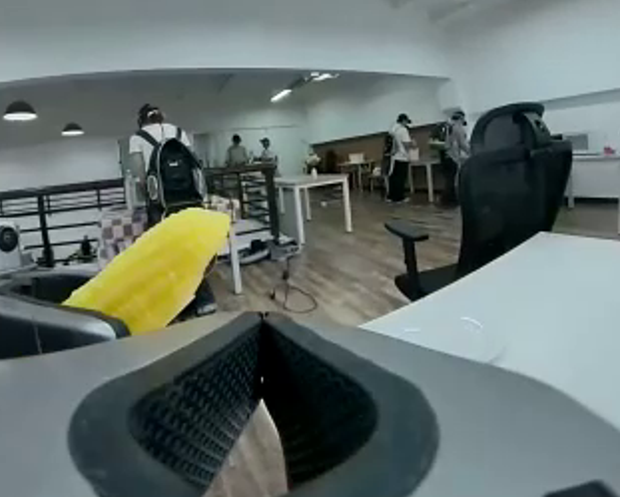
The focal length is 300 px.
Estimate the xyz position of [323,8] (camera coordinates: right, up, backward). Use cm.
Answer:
(28.5, 312.1, -319.9)

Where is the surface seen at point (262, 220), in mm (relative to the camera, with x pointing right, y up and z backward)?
(-630, 360, -3976)

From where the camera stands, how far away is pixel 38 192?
7.997 ft

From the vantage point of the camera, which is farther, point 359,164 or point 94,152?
point 359,164

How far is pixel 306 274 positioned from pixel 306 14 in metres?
3.202

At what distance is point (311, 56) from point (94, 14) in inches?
105.61

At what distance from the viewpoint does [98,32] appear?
7.026 ft

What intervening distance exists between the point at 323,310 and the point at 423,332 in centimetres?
168.0

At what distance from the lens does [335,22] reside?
3332 millimetres

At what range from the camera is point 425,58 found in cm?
415.8

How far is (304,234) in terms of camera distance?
4.043 m

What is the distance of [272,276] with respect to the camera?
9.196 ft

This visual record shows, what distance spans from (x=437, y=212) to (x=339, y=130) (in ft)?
7.386

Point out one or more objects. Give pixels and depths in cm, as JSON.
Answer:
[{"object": "cob", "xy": [144, 268], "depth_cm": 12.9}]

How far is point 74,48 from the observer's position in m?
2.083

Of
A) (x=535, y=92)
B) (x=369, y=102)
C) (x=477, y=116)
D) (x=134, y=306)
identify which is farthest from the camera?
(x=369, y=102)

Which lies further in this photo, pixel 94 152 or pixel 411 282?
pixel 94 152

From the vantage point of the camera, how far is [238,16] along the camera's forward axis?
2765mm
